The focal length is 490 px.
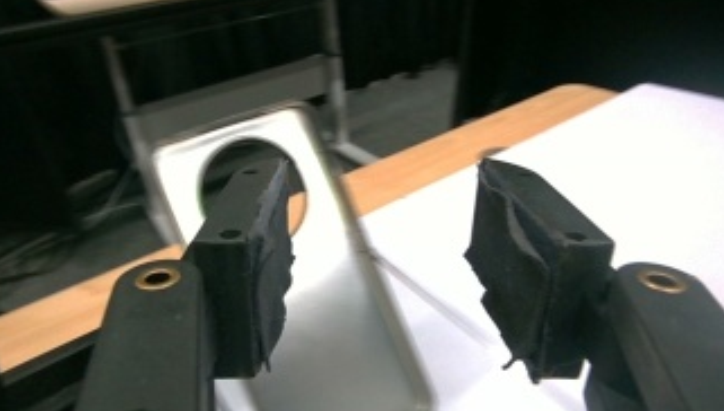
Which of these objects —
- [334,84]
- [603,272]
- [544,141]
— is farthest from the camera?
[334,84]

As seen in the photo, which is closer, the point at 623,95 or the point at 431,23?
the point at 623,95

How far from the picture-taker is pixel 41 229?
141.4 cm

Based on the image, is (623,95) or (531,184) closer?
(531,184)

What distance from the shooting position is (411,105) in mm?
2317

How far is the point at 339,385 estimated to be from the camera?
22.4 cm

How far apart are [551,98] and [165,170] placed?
0.56 metres

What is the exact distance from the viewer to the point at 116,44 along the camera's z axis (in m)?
1.37

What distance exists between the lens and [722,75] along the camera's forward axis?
1.11m

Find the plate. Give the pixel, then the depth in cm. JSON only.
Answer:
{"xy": [323, 321], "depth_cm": 22.6}

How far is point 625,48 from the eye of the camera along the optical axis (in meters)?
1.29

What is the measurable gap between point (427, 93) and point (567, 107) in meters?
1.89

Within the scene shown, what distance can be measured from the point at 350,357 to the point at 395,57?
2.44 m

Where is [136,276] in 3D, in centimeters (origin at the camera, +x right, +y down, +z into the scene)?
(-3.5, 1.1, 7.5)

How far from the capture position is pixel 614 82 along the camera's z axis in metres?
1.34

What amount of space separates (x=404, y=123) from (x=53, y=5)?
4.612 feet

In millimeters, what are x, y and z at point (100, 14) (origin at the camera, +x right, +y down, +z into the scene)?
(-467, -340, 861)

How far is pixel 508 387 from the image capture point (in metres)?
0.25
